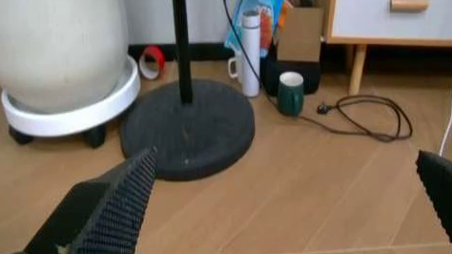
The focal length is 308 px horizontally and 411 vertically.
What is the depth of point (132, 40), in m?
1.311
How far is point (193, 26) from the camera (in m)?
1.308
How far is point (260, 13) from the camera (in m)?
1.137
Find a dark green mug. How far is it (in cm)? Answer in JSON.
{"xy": [290, 94], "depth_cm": 101.8}
